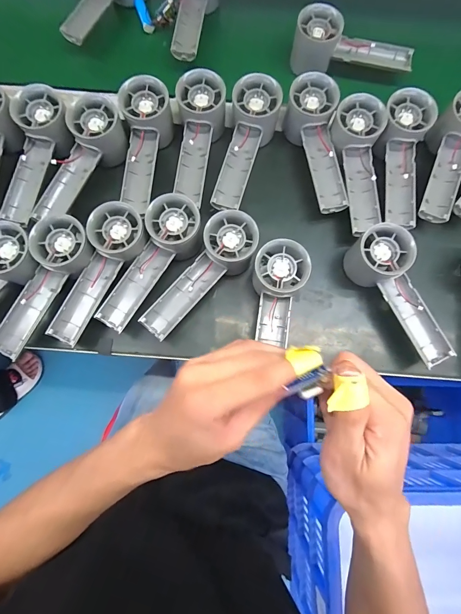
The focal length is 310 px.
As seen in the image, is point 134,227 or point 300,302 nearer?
point 134,227

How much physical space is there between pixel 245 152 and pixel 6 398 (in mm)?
995

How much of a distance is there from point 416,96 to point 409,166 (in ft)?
0.245

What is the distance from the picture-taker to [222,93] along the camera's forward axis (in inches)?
14.06

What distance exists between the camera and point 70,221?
322 millimetres

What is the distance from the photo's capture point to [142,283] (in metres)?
0.343

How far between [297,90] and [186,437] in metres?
0.392

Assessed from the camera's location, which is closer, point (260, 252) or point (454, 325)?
point (260, 252)

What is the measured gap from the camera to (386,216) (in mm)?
354

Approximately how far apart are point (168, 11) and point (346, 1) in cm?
88.4

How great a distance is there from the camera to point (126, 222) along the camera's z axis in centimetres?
33.1

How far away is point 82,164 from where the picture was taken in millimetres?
362

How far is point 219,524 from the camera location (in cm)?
36.6

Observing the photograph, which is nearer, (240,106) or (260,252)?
(260,252)

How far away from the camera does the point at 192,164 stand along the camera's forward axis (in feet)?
1.215

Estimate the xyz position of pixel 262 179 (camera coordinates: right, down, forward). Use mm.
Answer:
(42, -168, 404)

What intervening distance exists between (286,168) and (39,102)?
30.3 centimetres

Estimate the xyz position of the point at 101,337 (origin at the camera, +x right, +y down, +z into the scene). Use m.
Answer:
(-0.148, 0.035, 0.353)

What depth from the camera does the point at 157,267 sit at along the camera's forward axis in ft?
1.137

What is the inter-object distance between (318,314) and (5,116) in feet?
1.384

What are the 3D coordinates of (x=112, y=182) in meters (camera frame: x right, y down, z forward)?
(-0.156, -0.164, 0.406)
